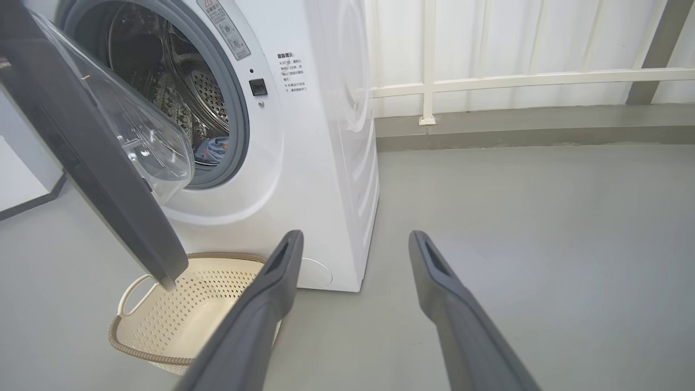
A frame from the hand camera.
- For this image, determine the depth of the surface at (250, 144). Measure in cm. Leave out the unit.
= 43.3
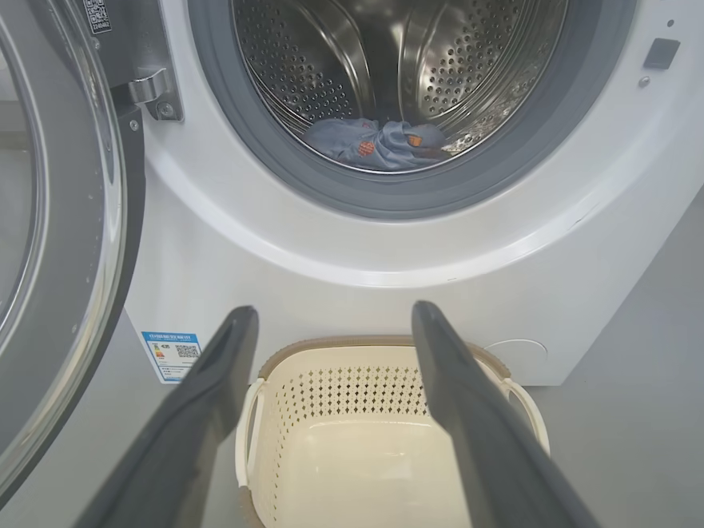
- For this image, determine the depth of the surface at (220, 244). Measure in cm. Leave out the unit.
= 37.7
